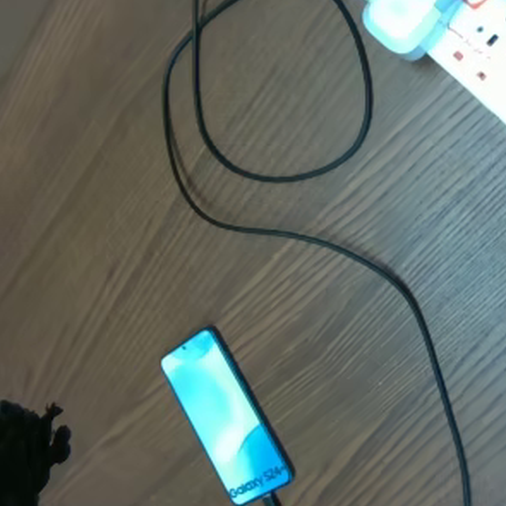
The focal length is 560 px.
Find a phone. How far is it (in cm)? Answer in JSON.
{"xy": [210, 386], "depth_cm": 52.4}
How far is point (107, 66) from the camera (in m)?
0.564
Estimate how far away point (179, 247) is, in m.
0.538
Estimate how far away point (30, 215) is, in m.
0.623
